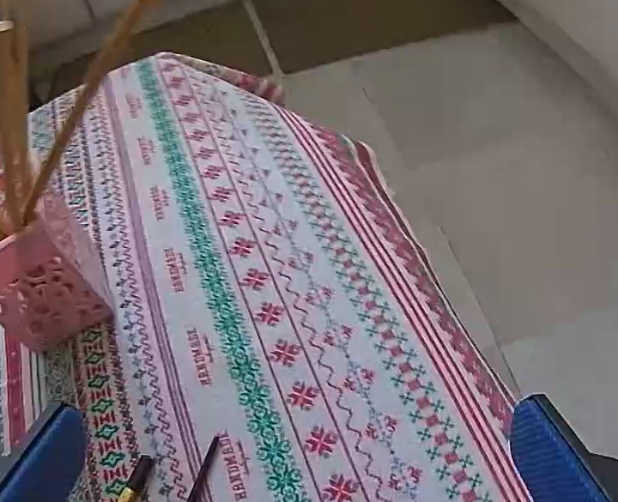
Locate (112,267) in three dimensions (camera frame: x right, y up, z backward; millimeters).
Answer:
(-143, -12, -366)

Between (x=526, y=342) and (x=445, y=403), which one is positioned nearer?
(x=445, y=403)

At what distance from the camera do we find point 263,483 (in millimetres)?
254

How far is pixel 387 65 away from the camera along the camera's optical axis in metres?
0.898

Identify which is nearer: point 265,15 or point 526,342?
point 526,342

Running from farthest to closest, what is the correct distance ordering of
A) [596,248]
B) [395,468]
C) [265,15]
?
[265,15] > [596,248] > [395,468]

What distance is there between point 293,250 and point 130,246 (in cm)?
12.5

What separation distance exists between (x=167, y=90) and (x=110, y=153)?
0.090 metres

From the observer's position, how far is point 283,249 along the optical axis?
1.135 feet

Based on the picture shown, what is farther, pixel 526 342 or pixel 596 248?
pixel 596 248

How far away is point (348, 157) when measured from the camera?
40.5 centimetres

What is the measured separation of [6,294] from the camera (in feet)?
0.916

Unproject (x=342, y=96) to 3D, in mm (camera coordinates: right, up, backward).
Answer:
(56, 260, -865)

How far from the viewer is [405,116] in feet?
2.645

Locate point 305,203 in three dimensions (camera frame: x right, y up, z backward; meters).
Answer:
(-0.002, 0.033, -0.367)

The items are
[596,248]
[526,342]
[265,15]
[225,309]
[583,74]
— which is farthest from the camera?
[265,15]

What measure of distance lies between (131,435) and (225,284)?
0.113 metres

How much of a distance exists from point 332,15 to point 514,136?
1.701 ft

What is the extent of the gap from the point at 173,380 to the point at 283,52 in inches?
32.67

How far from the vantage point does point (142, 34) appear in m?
1.139

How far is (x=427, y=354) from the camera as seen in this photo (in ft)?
0.925

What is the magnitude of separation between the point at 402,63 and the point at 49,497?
36.26 inches

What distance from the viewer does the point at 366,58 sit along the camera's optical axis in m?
0.922
